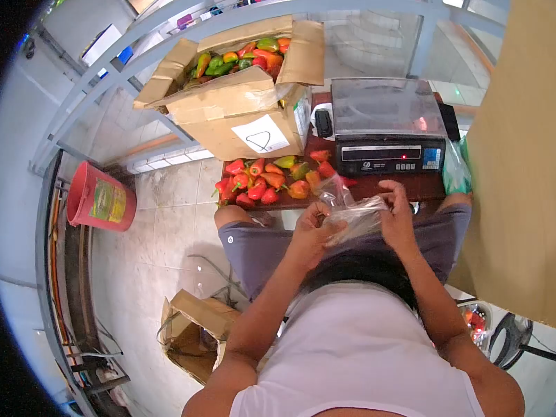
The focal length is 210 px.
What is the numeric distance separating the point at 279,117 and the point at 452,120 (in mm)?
641

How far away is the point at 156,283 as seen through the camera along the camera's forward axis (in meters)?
1.298

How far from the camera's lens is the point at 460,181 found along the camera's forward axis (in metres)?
0.494

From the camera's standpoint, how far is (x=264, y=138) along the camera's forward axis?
1.826 feet

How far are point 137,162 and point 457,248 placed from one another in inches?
80.86

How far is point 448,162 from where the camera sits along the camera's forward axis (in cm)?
48.6

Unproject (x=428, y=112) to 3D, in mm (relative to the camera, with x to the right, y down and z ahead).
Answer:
(438, -287, 474)

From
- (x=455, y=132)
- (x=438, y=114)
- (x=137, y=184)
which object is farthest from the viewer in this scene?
(x=137, y=184)

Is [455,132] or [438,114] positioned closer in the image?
[438,114]

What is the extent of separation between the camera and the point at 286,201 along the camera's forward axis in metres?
0.636

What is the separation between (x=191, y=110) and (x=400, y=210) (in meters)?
0.519

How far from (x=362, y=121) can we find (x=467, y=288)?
0.718 meters

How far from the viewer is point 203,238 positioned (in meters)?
1.245

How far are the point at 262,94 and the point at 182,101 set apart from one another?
8.36 inches

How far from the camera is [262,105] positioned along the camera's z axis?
42.3 cm

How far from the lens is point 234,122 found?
0.473 metres

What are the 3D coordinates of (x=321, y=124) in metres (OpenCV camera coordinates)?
(0.141, -0.281, 0.667)

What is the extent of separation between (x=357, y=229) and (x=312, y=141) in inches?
15.15

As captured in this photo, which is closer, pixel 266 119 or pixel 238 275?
pixel 266 119

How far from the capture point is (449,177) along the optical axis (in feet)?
1.493

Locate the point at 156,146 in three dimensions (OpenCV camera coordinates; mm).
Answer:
(-903, -427, 1332)

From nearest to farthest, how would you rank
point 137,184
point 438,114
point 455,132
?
point 438,114, point 455,132, point 137,184
